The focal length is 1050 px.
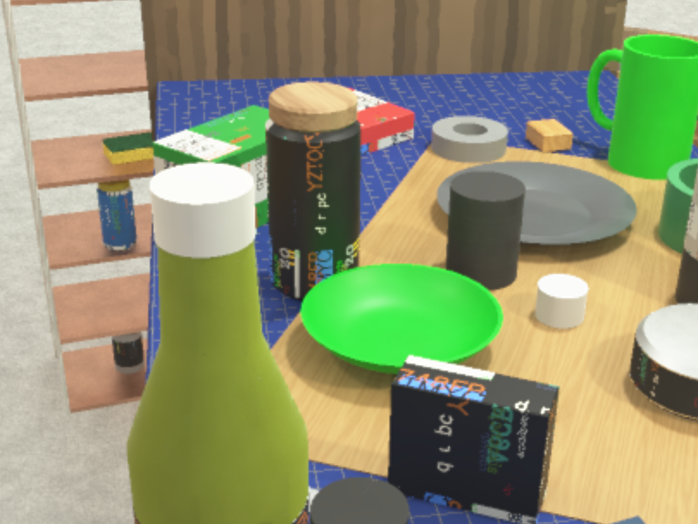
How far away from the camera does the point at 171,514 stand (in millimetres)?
336

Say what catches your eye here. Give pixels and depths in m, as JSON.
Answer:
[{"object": "bottle", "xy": [216, 455], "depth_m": 0.328}, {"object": "cylinder", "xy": [485, 228], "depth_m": 0.706}]

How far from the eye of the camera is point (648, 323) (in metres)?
0.623

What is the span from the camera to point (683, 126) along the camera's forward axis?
886 mm

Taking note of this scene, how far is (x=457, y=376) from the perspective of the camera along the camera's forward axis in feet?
1.679

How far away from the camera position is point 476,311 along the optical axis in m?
0.675

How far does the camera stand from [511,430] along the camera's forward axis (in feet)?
1.621

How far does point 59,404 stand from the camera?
2.057 m

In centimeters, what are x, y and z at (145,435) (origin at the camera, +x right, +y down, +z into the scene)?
(-6.4, 5.5, 33.7)

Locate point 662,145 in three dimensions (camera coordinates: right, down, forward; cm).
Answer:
(26.8, -10.0, 89.0)

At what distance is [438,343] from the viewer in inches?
25.93
